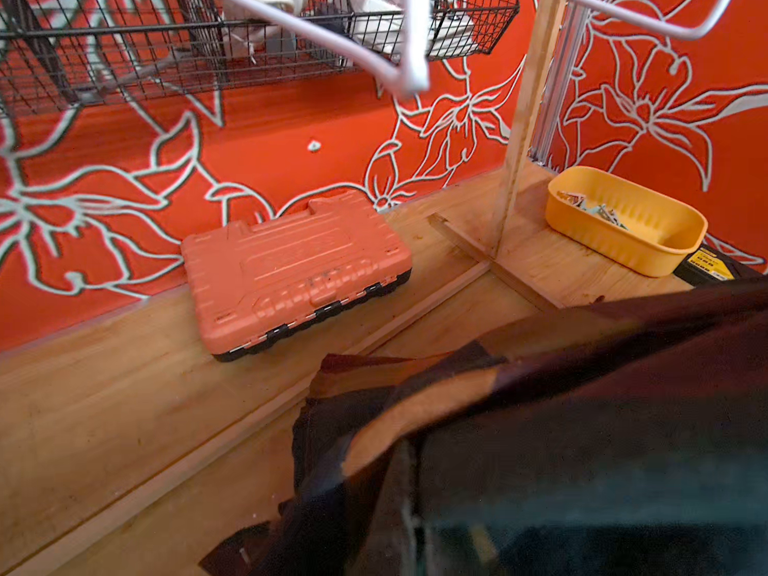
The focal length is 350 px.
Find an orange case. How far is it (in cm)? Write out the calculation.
Position in the image: (274, 275)
Edge pixels: (195, 303), (398, 235)
Size in pixels = sqrt((398 - 195)**2 + (303 - 235)**2) = 214 px
True size ~ 26.2 cm
Depth = focal length * true size / size in pixels = 350 * 26.2 / 214 = 42.9 cm
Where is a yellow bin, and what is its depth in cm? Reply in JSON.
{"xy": [639, 209], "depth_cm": 65.8}
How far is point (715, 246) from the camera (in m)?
0.682
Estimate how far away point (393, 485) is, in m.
0.075
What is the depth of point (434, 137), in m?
0.680
